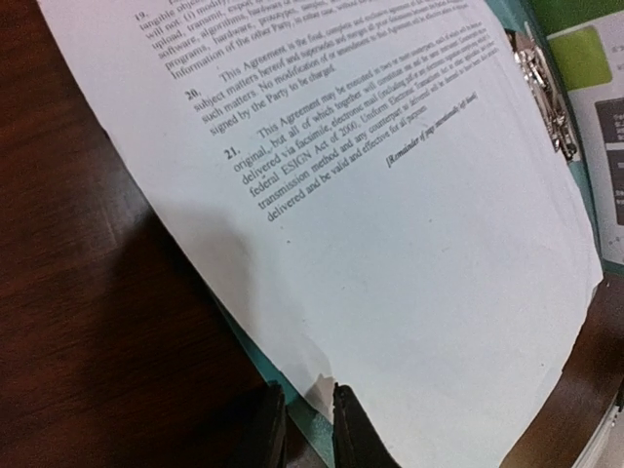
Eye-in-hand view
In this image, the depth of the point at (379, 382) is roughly 10.8 cm.
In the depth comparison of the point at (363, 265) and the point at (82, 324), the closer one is the point at (82, 324).
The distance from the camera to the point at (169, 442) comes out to 8.0 cm.
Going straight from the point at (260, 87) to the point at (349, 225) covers 5.3 cm.
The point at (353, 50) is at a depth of 11.2 cm.
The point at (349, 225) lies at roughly 10.6 cm from the camera.
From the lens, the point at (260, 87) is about 9.7 cm away.
